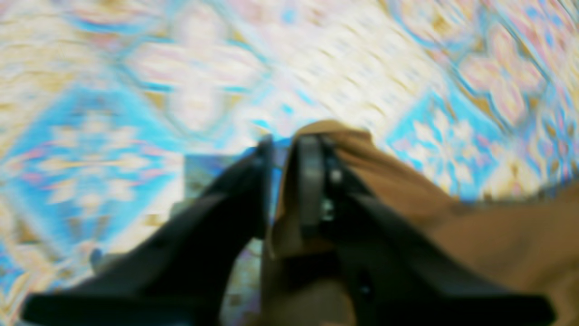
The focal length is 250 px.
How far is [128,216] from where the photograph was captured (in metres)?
0.15

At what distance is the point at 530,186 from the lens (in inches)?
7.87

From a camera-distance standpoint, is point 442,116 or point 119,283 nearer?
point 119,283

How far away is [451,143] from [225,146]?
0.565 feet

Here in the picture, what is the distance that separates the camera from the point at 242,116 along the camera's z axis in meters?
0.17

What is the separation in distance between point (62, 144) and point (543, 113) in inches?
14.35

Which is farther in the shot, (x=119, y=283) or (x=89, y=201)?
(x=89, y=201)

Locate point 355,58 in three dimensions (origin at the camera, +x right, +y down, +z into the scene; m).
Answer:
(0.046, -0.081, 0.186)

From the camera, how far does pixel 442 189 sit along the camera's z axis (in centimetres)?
18.7

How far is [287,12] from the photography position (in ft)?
0.59

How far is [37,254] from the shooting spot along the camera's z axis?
0.15m

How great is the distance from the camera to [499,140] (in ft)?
0.65

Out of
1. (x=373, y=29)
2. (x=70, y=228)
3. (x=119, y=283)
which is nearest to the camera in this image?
(x=119, y=283)

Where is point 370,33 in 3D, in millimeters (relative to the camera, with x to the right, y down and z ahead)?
(59, -102, 189)

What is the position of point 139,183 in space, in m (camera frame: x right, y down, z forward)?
(-0.100, 0.011, 0.157)

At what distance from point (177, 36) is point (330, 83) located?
11.2 centimetres

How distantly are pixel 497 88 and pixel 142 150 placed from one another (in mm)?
276

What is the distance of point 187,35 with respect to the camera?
0.557 feet

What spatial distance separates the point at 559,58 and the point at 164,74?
1.077ft

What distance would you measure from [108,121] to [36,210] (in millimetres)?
69

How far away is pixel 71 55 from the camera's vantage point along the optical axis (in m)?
0.16

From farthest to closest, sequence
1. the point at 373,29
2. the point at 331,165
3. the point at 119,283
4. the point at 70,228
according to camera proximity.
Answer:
1. the point at 373,29
2. the point at 70,228
3. the point at 331,165
4. the point at 119,283

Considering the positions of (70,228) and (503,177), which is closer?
(70,228)
